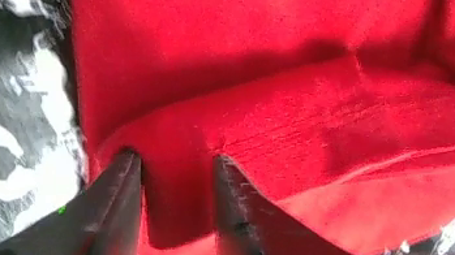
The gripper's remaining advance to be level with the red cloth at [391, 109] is 1.4 in.
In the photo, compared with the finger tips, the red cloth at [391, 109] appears higher.
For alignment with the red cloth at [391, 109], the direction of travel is right.
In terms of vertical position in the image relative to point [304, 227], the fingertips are further up.
